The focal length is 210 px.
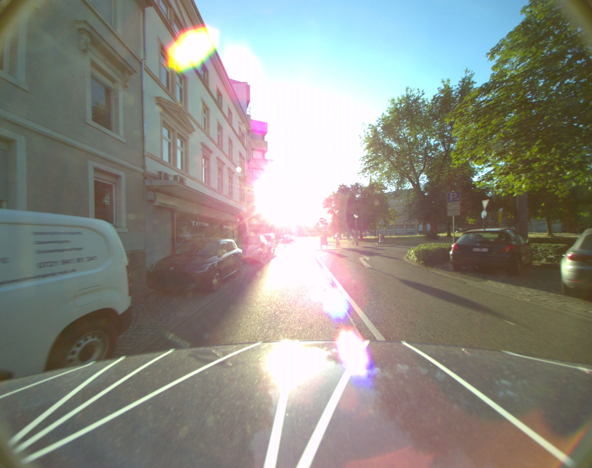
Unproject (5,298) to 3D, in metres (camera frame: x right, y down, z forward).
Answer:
(-2.32, 0.49, 1.65)

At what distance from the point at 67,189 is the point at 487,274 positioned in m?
13.8

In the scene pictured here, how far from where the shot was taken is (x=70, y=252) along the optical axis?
2.16 metres

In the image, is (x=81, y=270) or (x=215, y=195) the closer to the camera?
(x=81, y=270)

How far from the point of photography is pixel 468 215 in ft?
113

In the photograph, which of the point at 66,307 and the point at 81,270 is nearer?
the point at 66,307

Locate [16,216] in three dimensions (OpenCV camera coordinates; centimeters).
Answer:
(-679, -48, 503)

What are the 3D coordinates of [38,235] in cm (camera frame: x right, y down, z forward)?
(-240, 0, 192)

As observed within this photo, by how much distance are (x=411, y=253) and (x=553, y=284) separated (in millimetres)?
5143

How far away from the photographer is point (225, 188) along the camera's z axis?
19.1 meters

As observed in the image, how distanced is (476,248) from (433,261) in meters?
2.57

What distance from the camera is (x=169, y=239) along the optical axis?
36.1ft

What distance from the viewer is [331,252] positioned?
18.3m

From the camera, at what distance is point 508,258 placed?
6248mm

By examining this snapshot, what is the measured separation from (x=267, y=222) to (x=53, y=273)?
4177cm

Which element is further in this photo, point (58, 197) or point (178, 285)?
point (58, 197)

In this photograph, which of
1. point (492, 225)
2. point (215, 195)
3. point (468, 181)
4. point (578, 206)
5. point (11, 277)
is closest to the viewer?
point (11, 277)

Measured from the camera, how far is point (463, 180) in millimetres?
30509

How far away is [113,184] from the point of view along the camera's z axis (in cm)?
783

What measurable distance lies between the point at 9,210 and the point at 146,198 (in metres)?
4.29

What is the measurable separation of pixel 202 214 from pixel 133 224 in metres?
5.57

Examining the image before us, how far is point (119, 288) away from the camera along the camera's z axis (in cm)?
263

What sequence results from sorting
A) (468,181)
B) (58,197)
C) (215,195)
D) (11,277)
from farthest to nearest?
(468,181)
(215,195)
(58,197)
(11,277)
